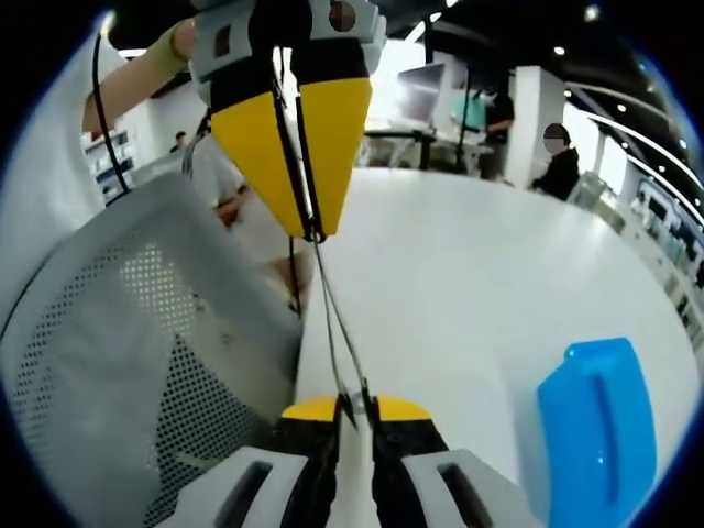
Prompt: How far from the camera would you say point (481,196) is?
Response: 47.1 centimetres

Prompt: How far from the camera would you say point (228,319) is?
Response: 13.8 centimetres

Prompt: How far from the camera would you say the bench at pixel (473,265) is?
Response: 26.5 centimetres

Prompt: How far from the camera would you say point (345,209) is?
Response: 37.3 centimetres

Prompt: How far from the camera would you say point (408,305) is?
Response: 21.6 centimetres

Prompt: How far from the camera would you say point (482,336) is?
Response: 18.7 centimetres

